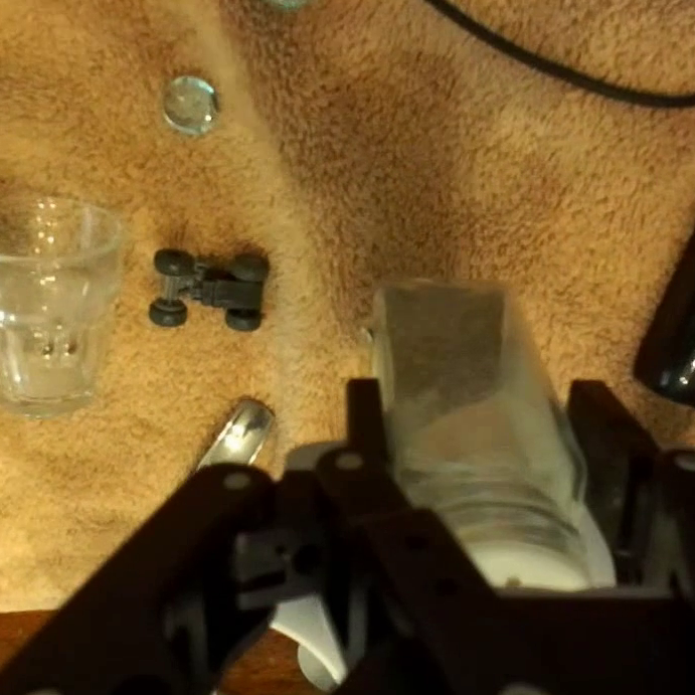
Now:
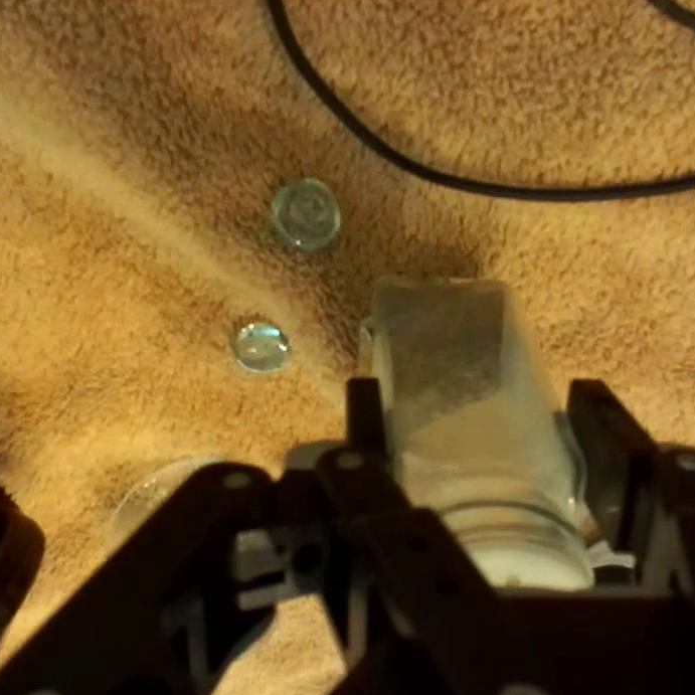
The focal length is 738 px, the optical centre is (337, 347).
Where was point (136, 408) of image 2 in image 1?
[47, 114]
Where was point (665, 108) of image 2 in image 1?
[627, 8]
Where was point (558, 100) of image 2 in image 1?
out of view
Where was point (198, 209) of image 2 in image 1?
out of view
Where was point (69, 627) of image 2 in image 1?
on the gripper
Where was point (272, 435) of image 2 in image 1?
[163, 203]
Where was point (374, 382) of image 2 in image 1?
on the gripper
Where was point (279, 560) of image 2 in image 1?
on the gripper
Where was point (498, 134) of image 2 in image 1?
out of view
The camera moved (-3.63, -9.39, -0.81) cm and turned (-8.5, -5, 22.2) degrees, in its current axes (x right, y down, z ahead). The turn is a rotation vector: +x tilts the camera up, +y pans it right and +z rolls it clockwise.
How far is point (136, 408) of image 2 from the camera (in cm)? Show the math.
Match in image 1: (47, 114)
Lens distortion: small
With the camera's turn undone = (47, 114) rotated by (8.5, 5, -22.2) degrees = (19, 120)
Shift in y = 120 - 408 = -288 px
Pixels from centre = 120 - 347 = -227 px
Depth = (focal length · move down - pixels from centre · move ahead) / shift = (738 · (-9.39) - (-227) · (-0.81)) / (-288) = (-6929.82 - 183.87) / (-288) = -7113.69 / (-288) = 24.7 cm
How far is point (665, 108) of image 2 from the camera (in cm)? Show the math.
Match in image 1: (627, 8)
Lens distortion: small
With the camera's turn undone = (627, 8) rotated by (8.5, 5, -22.2) degrees = (540, -260)
Shift in y = -260 - 108 = -368 px
Pixels from centre = -260 - 347 = -607 px
Depth = (focal length · move down - pixels from centre · move ahead) / shift = (738 · (-9.39) - (-607) · (-0.81)) / (-368) = (-6929.82 - 491.67) / (-368) = -7421.49 / (-368) = 20.2 cm
